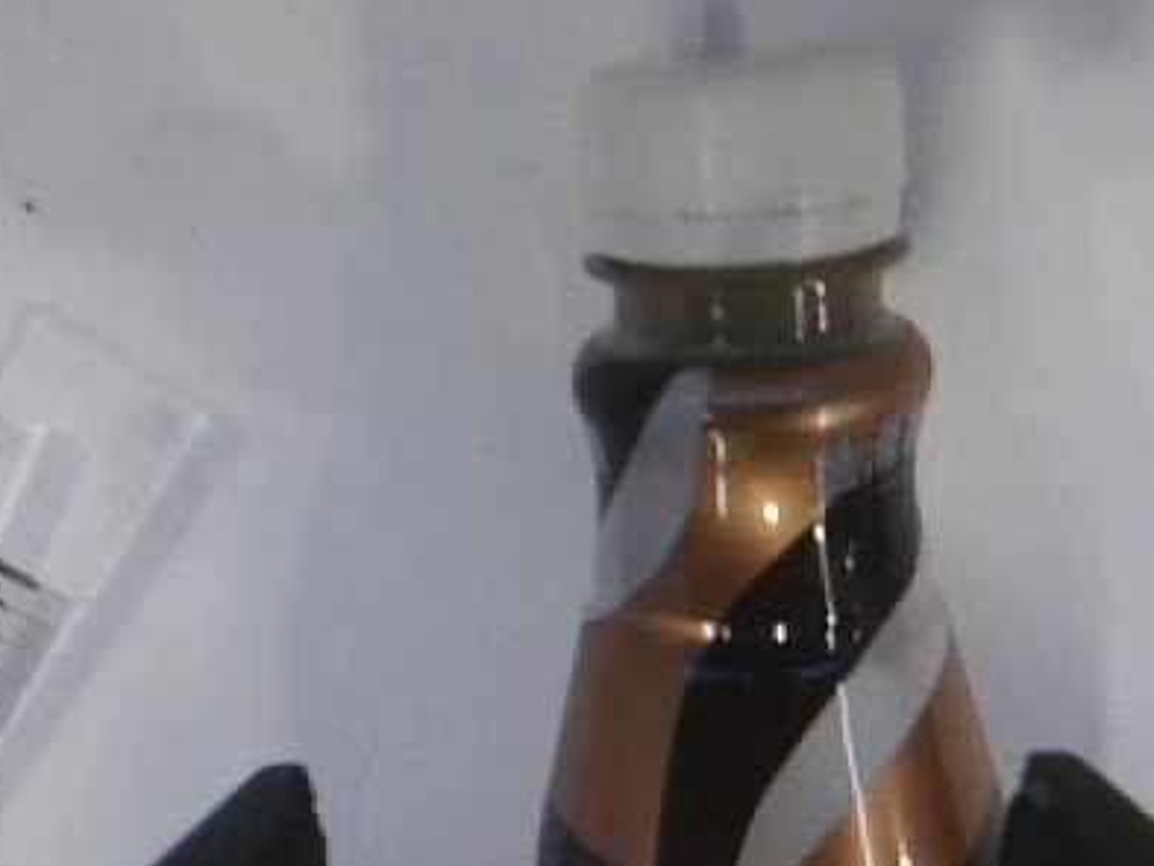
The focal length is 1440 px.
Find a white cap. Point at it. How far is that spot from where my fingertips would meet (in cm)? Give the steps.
Where the fingertips would meet: at (652, 800), depth ≈ 12.1 cm
White cap: at (750, 159), depth ≈ 13.1 cm
Forward = object depth - fingertip depth = 13.1 - 12.1 = 1.0 cm
Right of the fingertips ≈ 0.9 cm
Down from the fingertips ≈ -5.6 cm
Distance = √(forward² + right² + down²) = √(1.0² + 0.9² + (-5.6)²) = 5.8 cm
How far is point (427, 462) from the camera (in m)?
0.184
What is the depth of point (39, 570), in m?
0.193
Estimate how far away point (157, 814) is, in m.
0.208
